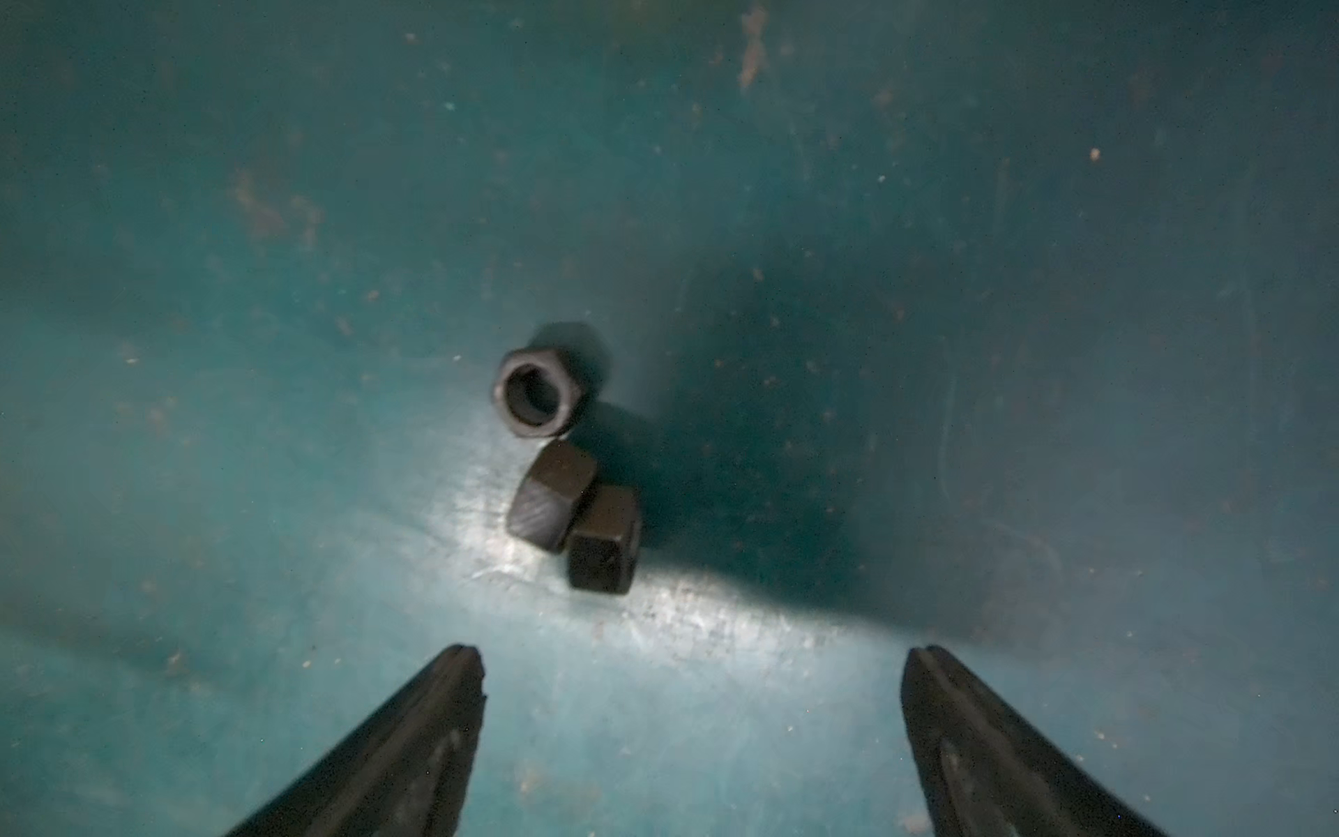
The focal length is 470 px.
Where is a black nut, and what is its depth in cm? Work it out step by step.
Pixel: (537, 390)
Edges: (493, 393), (584, 393)
Apparent span = 584 - 493 = 91 px
True span ≈ 2.0 cm
Depth = focal length * true span / apparent span = 470 * 2.0 / 91 = 10.3 cm
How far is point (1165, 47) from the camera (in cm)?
8.7
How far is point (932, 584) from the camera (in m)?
0.109
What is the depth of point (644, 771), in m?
0.125
